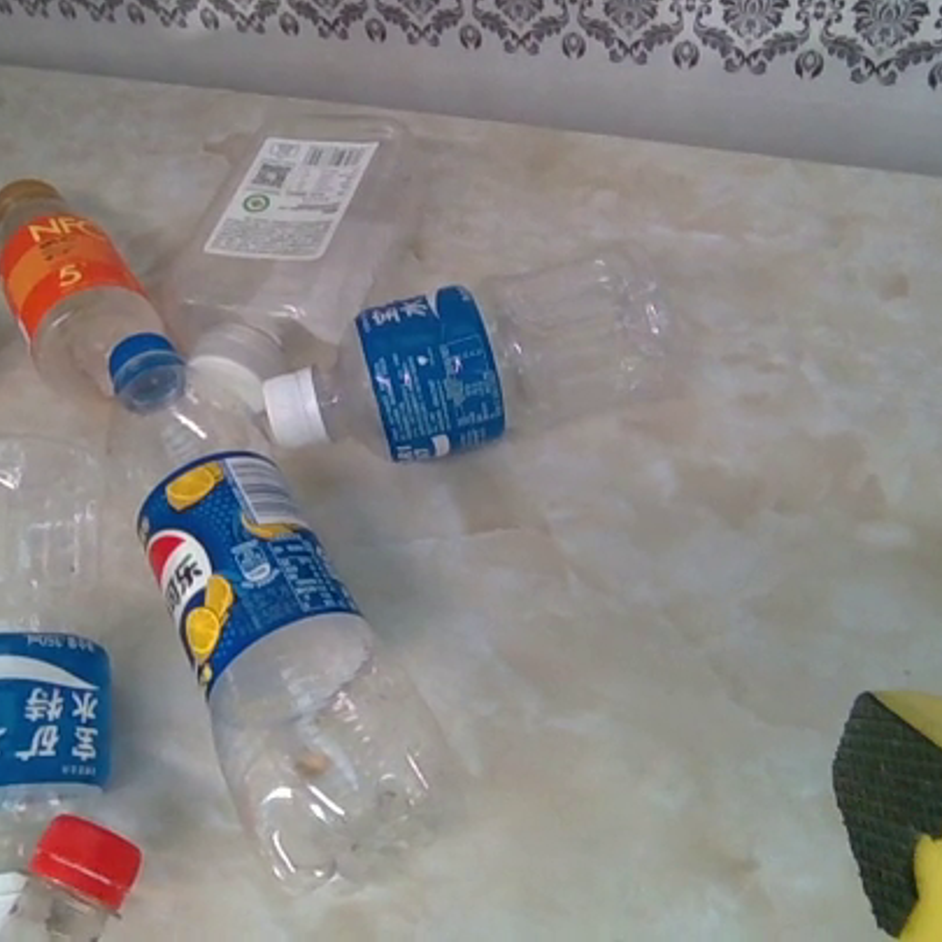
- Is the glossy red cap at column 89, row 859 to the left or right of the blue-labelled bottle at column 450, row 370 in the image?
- left
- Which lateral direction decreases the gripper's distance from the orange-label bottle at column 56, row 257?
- left
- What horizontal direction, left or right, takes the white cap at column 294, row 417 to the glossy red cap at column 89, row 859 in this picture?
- left
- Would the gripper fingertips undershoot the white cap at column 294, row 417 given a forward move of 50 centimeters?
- no
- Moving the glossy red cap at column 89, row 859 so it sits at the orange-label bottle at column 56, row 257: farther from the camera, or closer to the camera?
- farther
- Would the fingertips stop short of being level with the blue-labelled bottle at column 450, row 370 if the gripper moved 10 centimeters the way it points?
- yes
